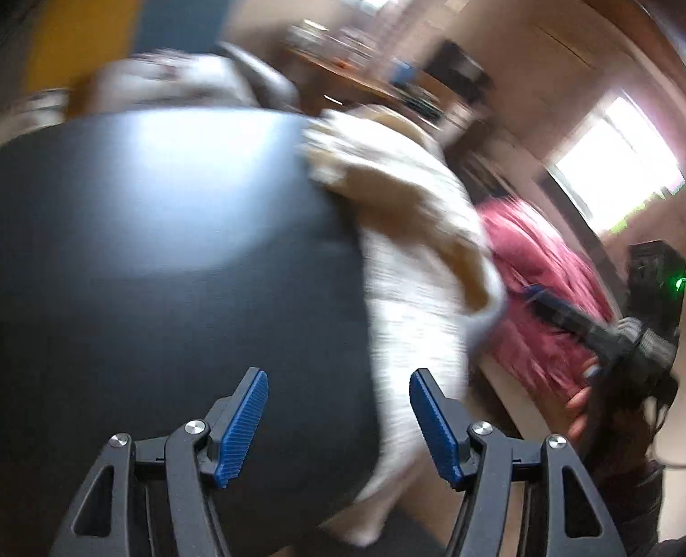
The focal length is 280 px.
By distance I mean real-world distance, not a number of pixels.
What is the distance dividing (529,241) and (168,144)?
1071 millimetres

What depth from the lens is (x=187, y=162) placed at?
0.806 feet

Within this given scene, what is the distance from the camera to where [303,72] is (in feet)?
3.84

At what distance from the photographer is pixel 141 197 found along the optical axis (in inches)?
7.69

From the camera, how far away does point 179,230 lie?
0.20m

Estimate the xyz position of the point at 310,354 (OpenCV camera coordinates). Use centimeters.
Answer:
(-2.4, 5.5, 19.6)

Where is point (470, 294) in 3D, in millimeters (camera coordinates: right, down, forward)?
(160, 18, 323)

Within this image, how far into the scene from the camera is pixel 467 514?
0.04 meters

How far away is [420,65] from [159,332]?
266.3 cm

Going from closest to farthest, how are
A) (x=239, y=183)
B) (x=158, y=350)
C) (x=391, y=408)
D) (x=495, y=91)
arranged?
(x=158, y=350), (x=391, y=408), (x=239, y=183), (x=495, y=91)

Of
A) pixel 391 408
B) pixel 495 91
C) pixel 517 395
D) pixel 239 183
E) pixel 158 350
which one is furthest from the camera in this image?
pixel 495 91

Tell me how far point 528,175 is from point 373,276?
9.839ft

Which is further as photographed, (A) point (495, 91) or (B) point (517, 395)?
(A) point (495, 91)

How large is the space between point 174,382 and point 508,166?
317.5 centimetres

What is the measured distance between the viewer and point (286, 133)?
375 millimetres

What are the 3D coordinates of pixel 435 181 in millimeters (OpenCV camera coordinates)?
(129, -137, 357)

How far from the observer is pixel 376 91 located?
1.16 metres

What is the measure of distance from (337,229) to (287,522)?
0.880ft

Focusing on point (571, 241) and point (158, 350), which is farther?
point (571, 241)

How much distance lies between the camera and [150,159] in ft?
0.73

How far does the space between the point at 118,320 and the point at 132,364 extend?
0.03 meters

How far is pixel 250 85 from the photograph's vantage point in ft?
2.37
